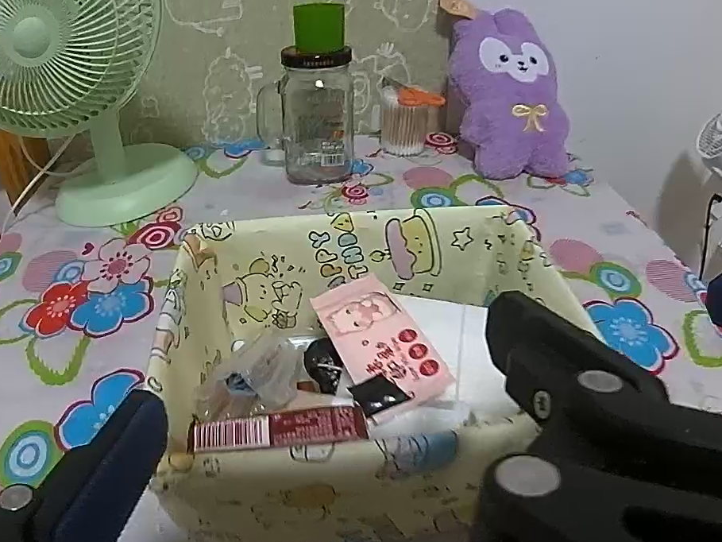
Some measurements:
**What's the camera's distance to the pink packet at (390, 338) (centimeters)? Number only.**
23

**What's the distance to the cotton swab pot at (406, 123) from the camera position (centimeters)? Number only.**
56

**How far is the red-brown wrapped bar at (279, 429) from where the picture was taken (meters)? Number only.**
0.18

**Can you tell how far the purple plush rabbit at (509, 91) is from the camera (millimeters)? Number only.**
510

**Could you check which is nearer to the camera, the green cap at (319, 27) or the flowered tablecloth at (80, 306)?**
flowered tablecloth

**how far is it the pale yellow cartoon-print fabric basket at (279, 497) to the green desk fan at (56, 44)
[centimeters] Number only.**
37

